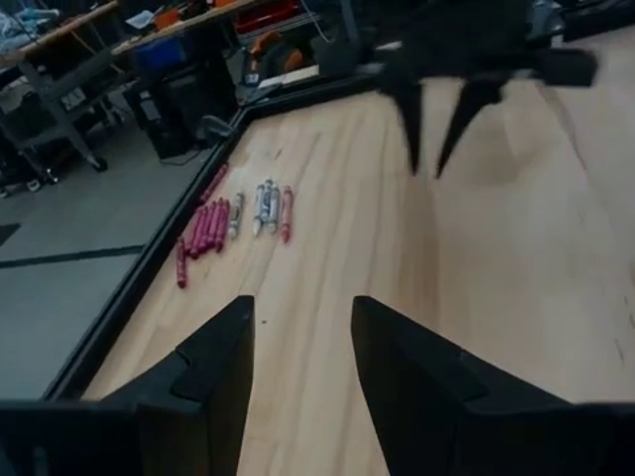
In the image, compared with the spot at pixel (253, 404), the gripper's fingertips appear higher.
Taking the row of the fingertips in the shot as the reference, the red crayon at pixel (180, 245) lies above it.
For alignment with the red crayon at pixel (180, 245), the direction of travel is left.
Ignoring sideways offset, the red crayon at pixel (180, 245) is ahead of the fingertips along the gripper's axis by 33.2 cm.
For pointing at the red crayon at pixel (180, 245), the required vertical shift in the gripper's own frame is down.
